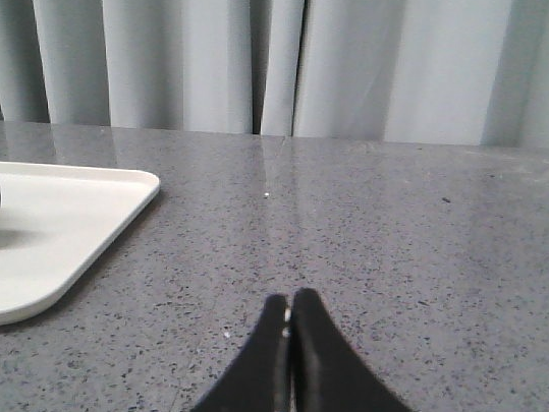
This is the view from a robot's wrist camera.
> How far off is the surface at (206,315) from whoever took this picture, in millimetres?
287 millimeters.
> How far off is the surface at (89,334) from whoever took this picture, in millimetres?
272 millimeters.
> How far off is the surface at (132,377) from whoever took this picture, in millimetres?
242 millimeters.
> How far off is the surface at (206,70) from whoever took this picture, in millimetres?
631 millimeters.
> How far off is the surface at (2,319) from whoever took this picture, in millimetres?
272 millimeters.
> How far off is the surface at (191,238) from whoever took this picture, in millimetres?
374 millimeters.
> Say how far the surface at (299,193) is from the surface at (206,70). (Unit: millimetres)
256 millimeters.
> Depth reading at the surface at (299,193), in millimetres?
462 millimeters.
